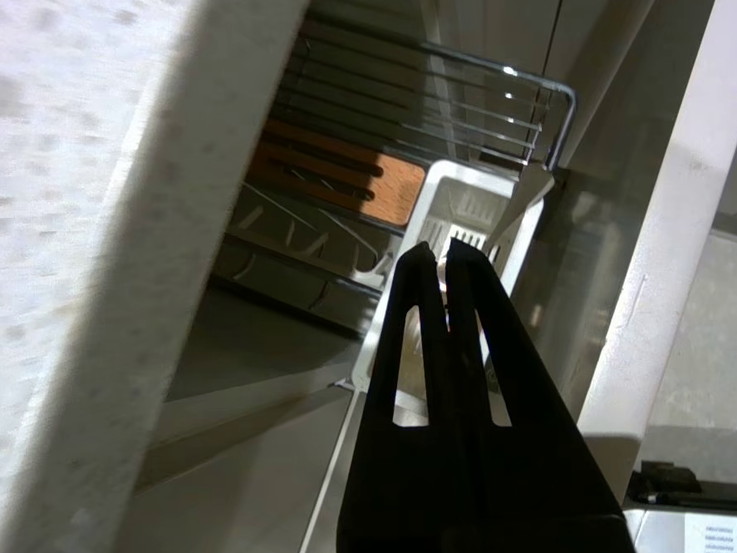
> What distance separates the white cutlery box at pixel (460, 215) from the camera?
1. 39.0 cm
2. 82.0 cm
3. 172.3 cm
1
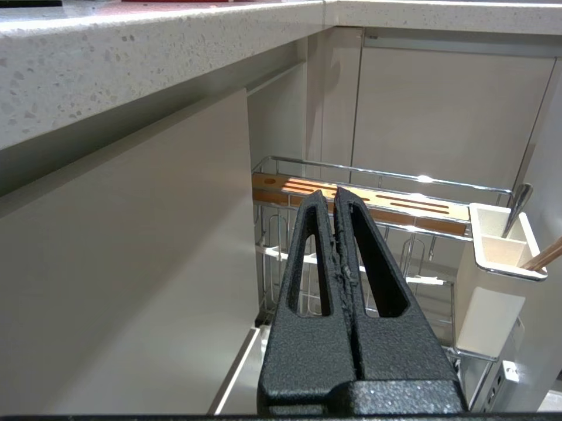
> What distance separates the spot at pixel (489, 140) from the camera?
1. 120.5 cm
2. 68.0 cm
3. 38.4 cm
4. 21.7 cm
2
